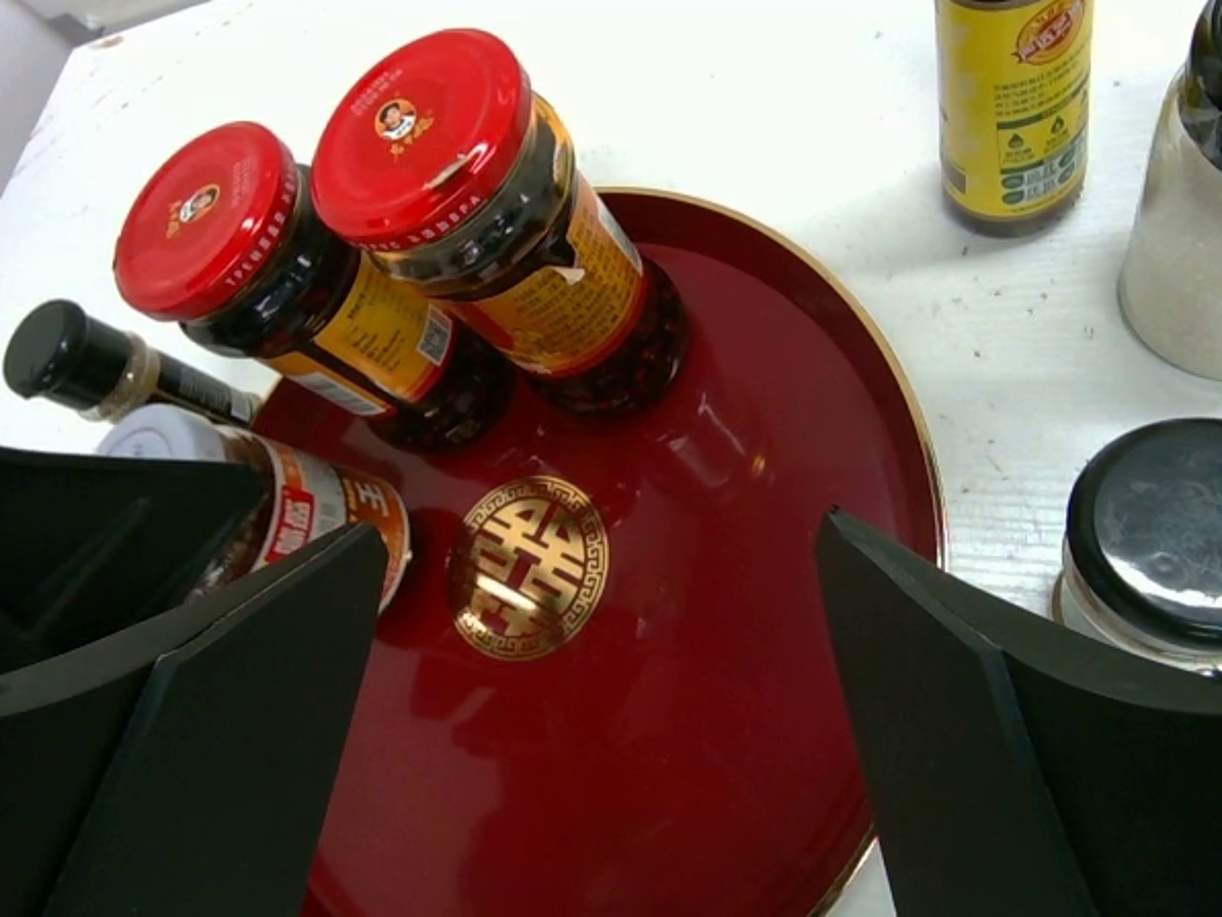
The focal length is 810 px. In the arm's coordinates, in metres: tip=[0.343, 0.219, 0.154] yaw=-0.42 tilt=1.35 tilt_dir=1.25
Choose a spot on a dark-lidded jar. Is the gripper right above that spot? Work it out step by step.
Dark-lidded jar: at (1186, 538)
Where the gripper would land: (782, 654)
Gap right in the picture: about 0.096 m
Gap up in the picture: about -0.005 m (measured parallel to the ground, though from here the point appears above the landing spot)
Picture right, in the arm's axes = (cos(yaw), sin(yaw)) = (cos(-0.42), sin(-0.42)) = (0.913, -0.408)
Picture up, in the arm's axes = (-sin(yaw), cos(yaw)) = (0.408, 0.913)
Move = gap right * picture right + gap up * picture up = 0.096 * (0.913, -0.408) + (-0.005) * (0.408, 0.913) = (0.086, -0.044) m
Target = tip + move = (0.343, 0.219) + (0.086, -0.044) = (0.429, 0.175) m
Length of the move = sqrt(0.086^2 + (-0.044)^2) = 0.097 m
Lined up (within 0.02 m)? 0.097 >= 0.02, so no
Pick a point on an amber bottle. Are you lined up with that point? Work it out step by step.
Amber bottle: at (1011, 76)
Where the gripper would land: (782, 654)
Gap right in the picture: about 0.097 m
Gap up in the picture: about 0.130 m
Picture right, in the arm's axes = (cos(yaw), sin(yaw)) = (cos(-0.42), sin(-0.42)) = (0.913, -0.408)
Picture up, in the arm's axes = (-sin(yaw), cos(yaw)) = (0.408, 0.913)
Move = gap right * picture right + gap up * picture up = 0.097 * (0.913, -0.408) + 0.130 * (0.408, 0.913) = (0.142, 0.079) m
Target = tip + move = (0.343, 0.219) + (0.142, 0.079) = (0.485, 0.298) m
Length of the move = sqrt(0.142^2 + 0.079^2) = 0.162 m
Lined up (within 0.02 m)? 0.162 >= 0.02, so no
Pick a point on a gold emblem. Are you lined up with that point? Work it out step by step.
Gold emblem: at (527, 565)
Where the gripper would land: (782, 654)
Gap right in the picture: about -0.093 m
Gap up in the picture: about 0.041 m
Picture right, in the arm's axes = (cos(yaw), sin(yaw)) = (cos(-0.42), sin(-0.42)) = (0.913, -0.408)
Picture up, in the arm's axes = (-sin(yaw), cos(yaw)) = (0.408, 0.913)
Move = gap right * picture right + gap up * picture up = -0.093 * (0.913, -0.408) + 0.041 * (0.408, 0.913) = (-0.068, 0.075) m
Target = tip + move = (0.343, 0.219) + (-0.068, 0.075) = (0.275, 0.294) m
Length of the move = sqrt((-0.068)^2 + 0.075^2) = 0.101 m
Lined up (within 0.02 m)? 0.101 >= 0.02, so no
